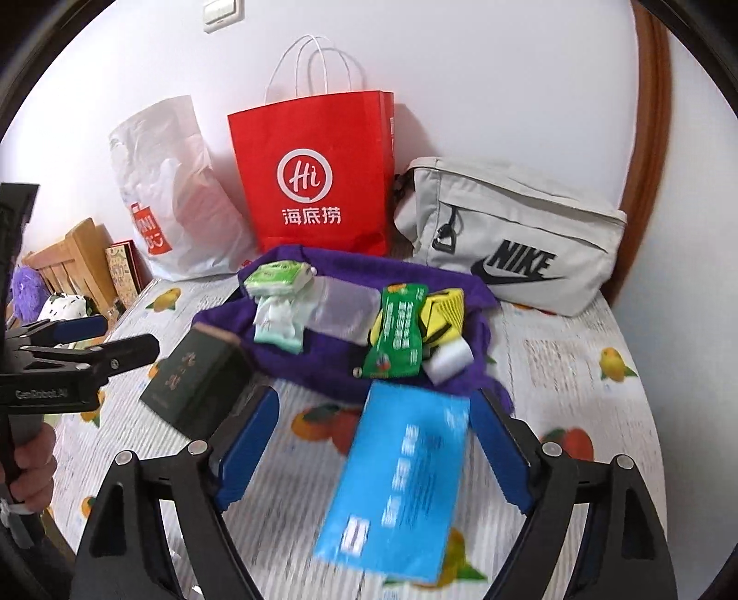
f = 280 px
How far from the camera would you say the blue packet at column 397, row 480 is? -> 17.4 centimetres or so.
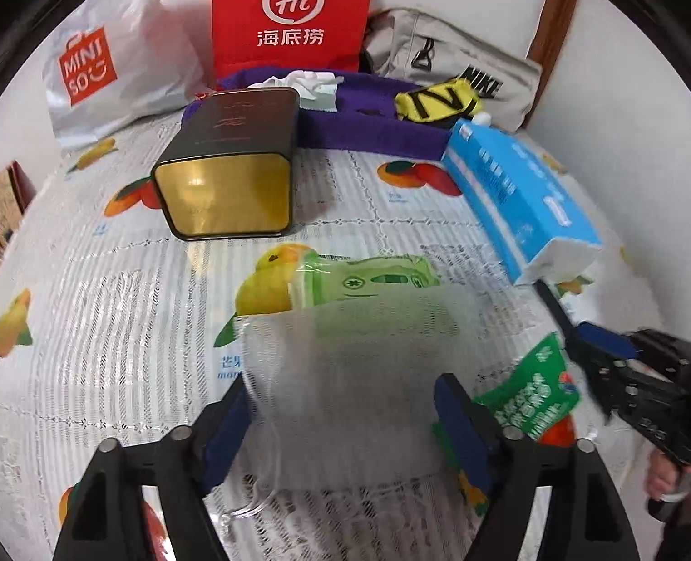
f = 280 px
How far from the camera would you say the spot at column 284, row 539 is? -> 7.7 centimetres or so.
